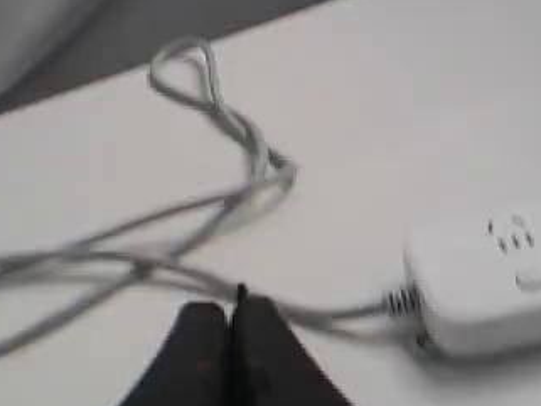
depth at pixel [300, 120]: 57.1cm
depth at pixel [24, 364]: 42.1cm
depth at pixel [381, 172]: 50.1cm
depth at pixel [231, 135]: 57.0cm
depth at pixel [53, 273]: 47.7cm
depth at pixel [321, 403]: 9.6cm
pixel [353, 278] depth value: 42.9cm
